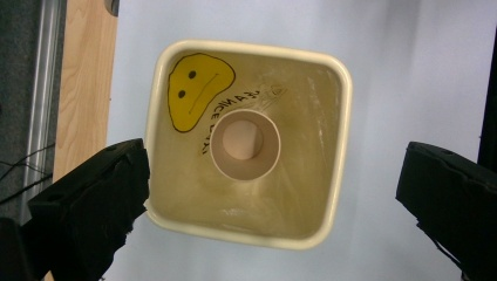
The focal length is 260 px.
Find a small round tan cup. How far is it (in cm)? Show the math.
Location: (245, 143)
Edge pixels: (244, 109), (244, 179)
Apparent span = 179 - 109 = 70 px
Real span ≈ 8.4 cm
Distance = focal length * real span / apparent span = 260 * 8.4 / 70 = 31.2 cm
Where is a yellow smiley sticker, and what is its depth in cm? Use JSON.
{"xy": [202, 74], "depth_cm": 24.0}
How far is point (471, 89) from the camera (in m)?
0.318
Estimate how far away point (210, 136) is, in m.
0.305
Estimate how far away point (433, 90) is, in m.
0.322
